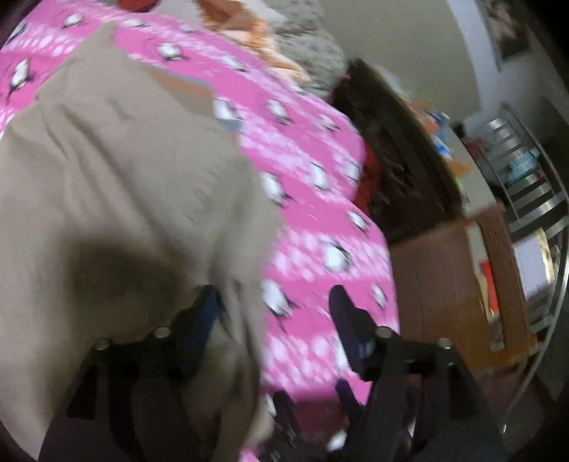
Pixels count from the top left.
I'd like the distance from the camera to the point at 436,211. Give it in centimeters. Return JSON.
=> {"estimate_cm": 52.7}
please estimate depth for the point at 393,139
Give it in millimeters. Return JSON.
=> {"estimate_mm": 684}
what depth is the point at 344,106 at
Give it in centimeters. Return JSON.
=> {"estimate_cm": 89.9}
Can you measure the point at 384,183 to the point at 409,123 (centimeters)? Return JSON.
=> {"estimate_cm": 26.3}
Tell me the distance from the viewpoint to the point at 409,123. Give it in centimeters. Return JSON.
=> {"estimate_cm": 62.1}
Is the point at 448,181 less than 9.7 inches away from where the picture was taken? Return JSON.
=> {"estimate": false}
